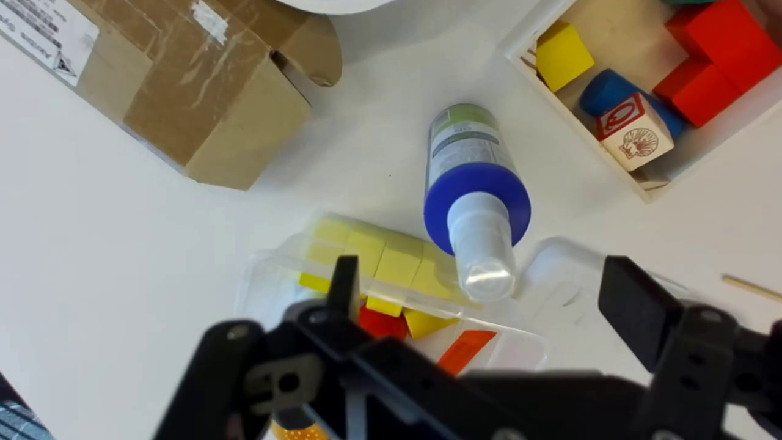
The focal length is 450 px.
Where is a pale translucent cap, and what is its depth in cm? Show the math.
Pixel: (479, 225)
Edges: (454, 250), (510, 242)
Apparent size = sqrt((510 - 454)**2 + (250 - 242)**2) = 57 px
Actual size ~ 2.4 cm
Depth = focal length * actual size / apparent size = 450 * 2.4 / 57 = 18.9 cm
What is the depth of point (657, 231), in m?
0.360
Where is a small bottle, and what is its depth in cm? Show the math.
Pixel: (476, 199)
Edges: (424, 200), (530, 206)
Apparent size = sqrt((530 - 424)**2 + (206 - 200)**2) = 106 px
Actual size ~ 5.0 cm
Depth = focal length * actual size / apparent size = 450 * 5.0 / 106 = 21.2 cm
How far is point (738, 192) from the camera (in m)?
0.340
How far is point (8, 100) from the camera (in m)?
0.358
